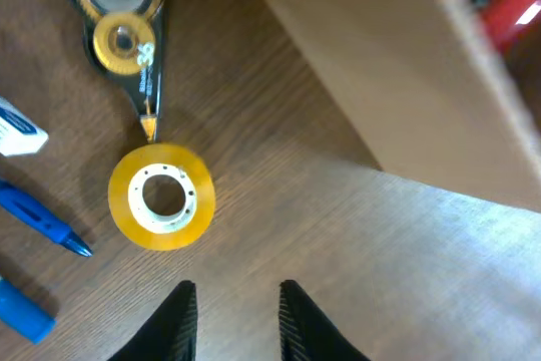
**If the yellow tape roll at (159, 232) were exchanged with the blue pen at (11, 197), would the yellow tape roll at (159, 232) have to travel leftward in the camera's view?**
yes

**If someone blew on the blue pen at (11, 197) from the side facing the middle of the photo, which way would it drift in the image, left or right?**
left

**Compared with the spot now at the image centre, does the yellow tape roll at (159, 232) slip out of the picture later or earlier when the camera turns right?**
earlier

